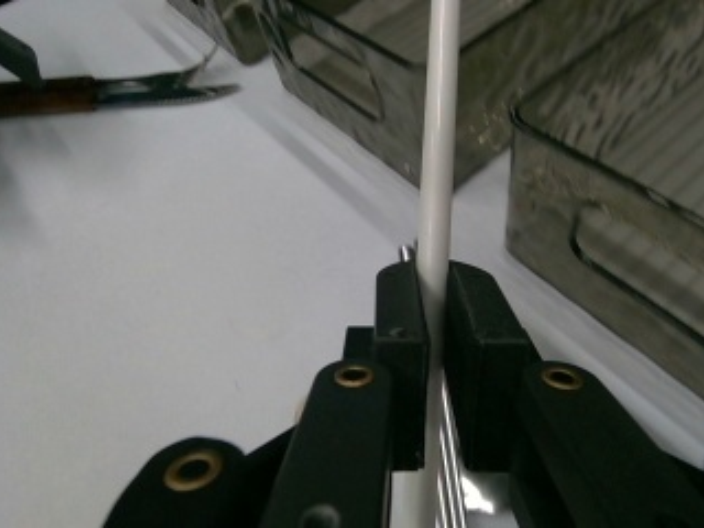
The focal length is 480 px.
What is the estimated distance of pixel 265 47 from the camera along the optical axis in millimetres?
335

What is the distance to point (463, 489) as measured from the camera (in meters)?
0.163

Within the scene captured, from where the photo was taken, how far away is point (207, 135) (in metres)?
0.307

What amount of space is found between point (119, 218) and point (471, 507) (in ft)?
0.779

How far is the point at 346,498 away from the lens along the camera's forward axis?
0.048 m

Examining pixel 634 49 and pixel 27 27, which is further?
pixel 27 27

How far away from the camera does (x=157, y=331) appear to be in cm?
23.2

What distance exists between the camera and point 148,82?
34.8 cm

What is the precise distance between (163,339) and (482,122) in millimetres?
179

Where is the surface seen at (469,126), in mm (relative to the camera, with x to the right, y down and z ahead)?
(53, -62, 212)

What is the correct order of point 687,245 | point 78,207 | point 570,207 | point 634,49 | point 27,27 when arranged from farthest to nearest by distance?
point 27,27
point 78,207
point 634,49
point 570,207
point 687,245

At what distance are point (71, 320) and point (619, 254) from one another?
263 millimetres

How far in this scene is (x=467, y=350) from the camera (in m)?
0.075

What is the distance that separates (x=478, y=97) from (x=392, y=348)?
163 mm

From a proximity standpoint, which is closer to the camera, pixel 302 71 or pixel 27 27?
pixel 302 71

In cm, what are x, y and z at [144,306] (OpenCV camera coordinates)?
(-10.2, 2.1, 24.2)

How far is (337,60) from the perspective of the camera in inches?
8.86

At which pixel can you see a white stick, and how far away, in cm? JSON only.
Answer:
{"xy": [438, 141], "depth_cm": 8.9}
